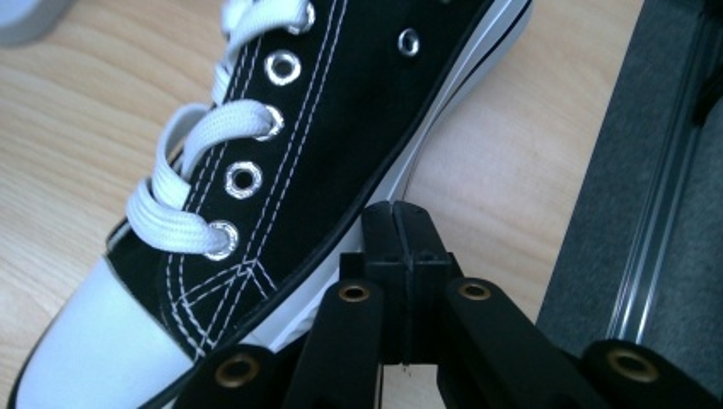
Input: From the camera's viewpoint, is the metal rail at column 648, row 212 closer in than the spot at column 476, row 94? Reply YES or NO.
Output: NO
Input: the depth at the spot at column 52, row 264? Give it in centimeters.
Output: about 15.7 cm
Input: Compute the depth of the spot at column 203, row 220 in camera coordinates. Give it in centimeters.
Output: about 10.8 cm
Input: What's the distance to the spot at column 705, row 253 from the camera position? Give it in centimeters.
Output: about 90.5 cm
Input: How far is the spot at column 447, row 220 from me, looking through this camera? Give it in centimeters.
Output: about 18.0 cm
